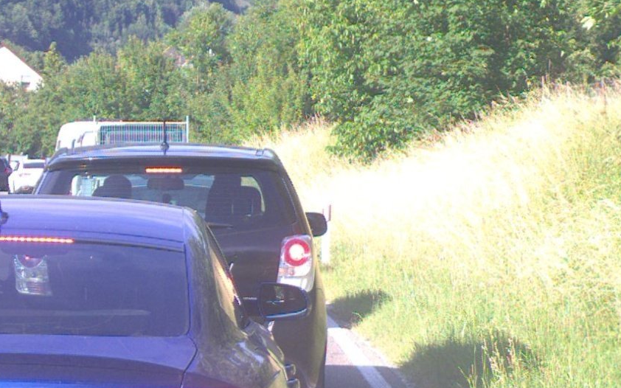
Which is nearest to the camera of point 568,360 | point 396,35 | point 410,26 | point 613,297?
point 568,360

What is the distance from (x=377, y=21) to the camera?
2503 inches

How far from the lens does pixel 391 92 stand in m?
65.5

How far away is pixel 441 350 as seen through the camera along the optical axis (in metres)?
18.3

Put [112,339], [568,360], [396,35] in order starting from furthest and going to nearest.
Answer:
[396,35] → [568,360] → [112,339]

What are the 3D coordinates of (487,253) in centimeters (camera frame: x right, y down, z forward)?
(203, 68, 2905)

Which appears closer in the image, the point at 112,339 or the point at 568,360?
the point at 112,339

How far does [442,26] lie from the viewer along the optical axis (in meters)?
57.2

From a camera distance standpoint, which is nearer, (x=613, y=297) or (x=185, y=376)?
(x=185, y=376)

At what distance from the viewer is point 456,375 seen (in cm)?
1712

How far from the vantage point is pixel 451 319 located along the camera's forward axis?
21485mm

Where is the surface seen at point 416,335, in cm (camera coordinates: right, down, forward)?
(86, 115, 2056)

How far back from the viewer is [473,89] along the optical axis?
57.5 m

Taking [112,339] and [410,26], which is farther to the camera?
[410,26]

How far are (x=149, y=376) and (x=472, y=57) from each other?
49343 millimetres

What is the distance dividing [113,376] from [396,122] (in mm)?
58700

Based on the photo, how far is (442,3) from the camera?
2242 inches

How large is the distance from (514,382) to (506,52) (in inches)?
1645

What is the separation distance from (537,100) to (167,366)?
50976mm

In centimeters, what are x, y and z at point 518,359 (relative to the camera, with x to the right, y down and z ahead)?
(134, 106, 1632)

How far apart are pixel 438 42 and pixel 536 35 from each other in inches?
94.5

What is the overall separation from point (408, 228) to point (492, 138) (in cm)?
1389

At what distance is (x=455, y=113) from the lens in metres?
56.9
